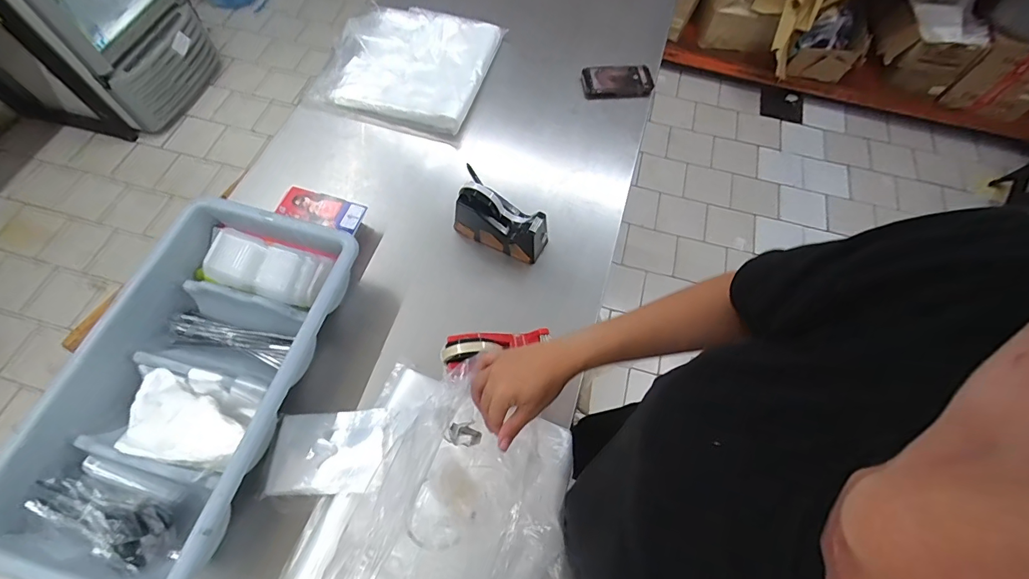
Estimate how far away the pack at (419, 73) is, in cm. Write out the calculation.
Opposite edges: (335, 45), (481, 86)
True span ~ 32.6 cm
Span in the image = sqrt((481 - 335)**2 + (86 - 45)**2) = 152 px
Focal length ~ 440 px
Distance from the camera = focal length * true span / span in the image = 440 * 32.6 / 152 = 94.4 cm
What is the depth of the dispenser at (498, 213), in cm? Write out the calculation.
Opposite edges: (458, 191), (544, 247)
True span ~ 17.4 cm
Span in the image = sqrt((544 - 458)**2 + (247 - 191)**2) = 103 px
Distance from the camera = focal length * true span / span in the image = 440 * 17.4 / 103 = 74.3 cm
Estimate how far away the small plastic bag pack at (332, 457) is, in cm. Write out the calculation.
Opposite edges: (263, 495), (385, 410)
True span ~ 20.3 cm
Span in the image = sqrt((385 - 263)**2 + (495 - 410)**2) = 149 px
Distance from the camera = focal length * true span / span in the image = 440 * 20.3 / 149 = 59.9 cm
